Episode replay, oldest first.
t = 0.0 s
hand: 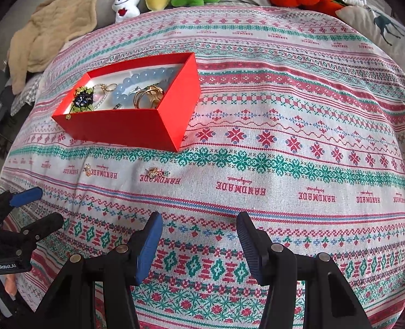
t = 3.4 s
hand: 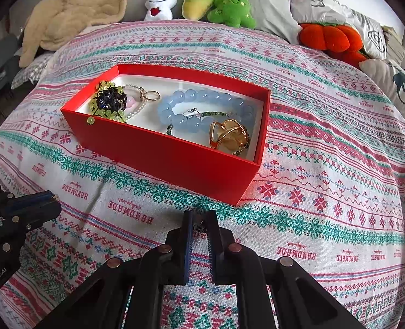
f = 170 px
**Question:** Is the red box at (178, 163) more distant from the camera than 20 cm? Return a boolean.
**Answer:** False

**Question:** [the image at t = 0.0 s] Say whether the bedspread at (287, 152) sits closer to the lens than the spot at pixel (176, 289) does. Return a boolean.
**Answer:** False

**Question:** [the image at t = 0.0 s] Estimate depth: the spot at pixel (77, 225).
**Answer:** 13.5 cm.

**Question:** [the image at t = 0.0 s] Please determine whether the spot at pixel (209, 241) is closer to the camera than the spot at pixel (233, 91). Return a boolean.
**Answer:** True

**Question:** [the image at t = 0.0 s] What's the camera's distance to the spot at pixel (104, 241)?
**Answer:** 12.8 cm.

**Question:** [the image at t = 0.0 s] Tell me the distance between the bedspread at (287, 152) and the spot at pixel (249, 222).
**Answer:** 8.0 cm.

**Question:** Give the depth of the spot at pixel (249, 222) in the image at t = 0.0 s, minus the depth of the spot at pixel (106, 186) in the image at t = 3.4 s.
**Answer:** -3.3 cm.

